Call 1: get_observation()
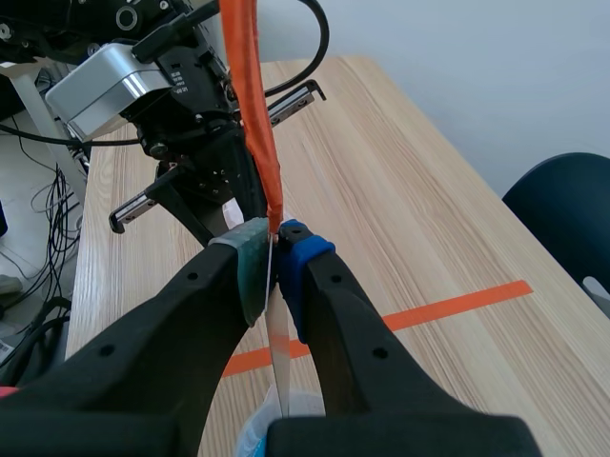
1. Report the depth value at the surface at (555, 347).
40.8 centimeters.
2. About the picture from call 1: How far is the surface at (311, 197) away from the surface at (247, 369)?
26.6 centimeters.
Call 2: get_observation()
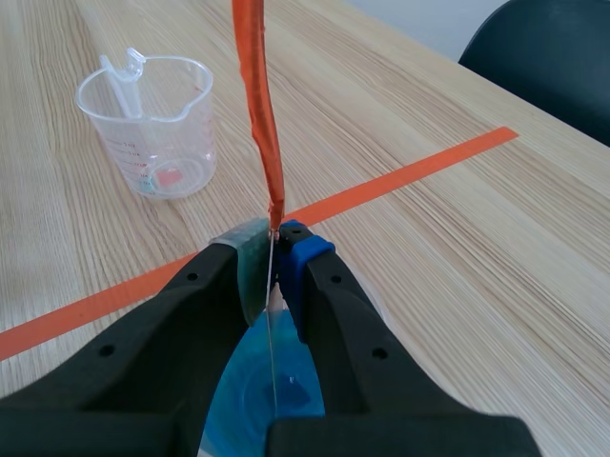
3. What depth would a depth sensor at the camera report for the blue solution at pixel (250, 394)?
19.5 centimeters.
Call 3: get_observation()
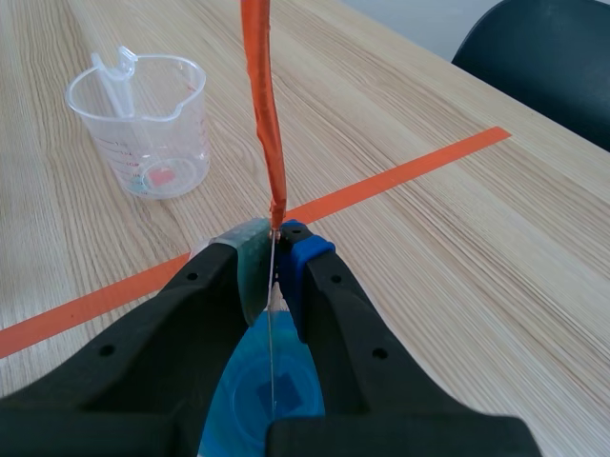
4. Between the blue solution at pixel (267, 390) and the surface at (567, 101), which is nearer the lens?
The blue solution at pixel (267, 390).
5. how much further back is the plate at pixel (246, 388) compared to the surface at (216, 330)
10.5 centimeters.
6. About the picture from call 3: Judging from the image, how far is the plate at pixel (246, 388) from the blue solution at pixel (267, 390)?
1.1 centimeters.
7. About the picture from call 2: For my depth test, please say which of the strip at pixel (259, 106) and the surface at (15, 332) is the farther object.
The surface at (15, 332).
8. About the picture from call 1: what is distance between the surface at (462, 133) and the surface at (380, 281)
73.8 centimeters.
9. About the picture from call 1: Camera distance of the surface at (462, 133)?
103.2 centimeters.
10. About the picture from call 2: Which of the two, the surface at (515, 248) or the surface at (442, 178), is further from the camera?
The surface at (442, 178).
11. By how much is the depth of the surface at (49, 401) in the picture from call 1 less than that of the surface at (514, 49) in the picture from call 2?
43.0 centimeters.
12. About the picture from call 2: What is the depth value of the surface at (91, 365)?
6.0 centimeters.
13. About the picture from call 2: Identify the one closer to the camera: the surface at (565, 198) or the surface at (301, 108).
The surface at (565, 198).
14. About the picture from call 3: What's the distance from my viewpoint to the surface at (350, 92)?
42.2 centimeters.
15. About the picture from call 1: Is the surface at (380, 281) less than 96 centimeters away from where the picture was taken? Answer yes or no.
Yes.
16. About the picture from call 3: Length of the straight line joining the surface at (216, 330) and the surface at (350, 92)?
38.0 centimeters.
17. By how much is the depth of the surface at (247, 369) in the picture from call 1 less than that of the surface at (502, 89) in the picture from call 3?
11.4 centimeters.
